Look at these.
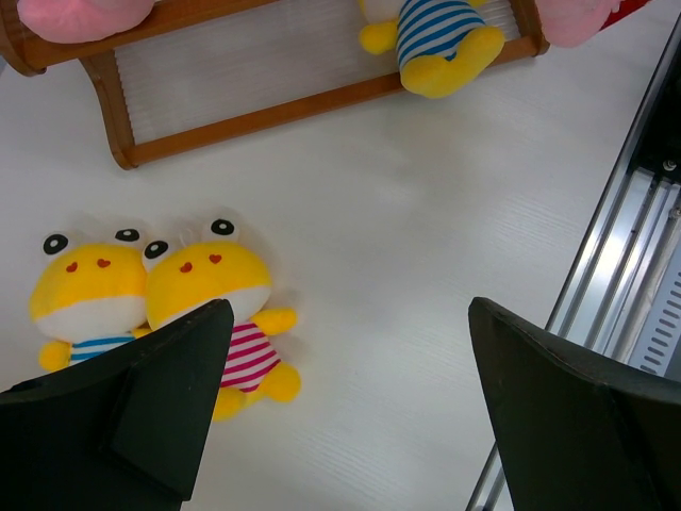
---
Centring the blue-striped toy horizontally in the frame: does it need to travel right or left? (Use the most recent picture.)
left
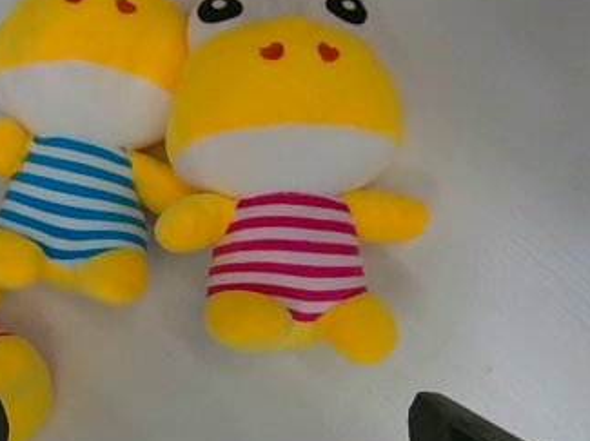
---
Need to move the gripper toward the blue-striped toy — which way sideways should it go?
left
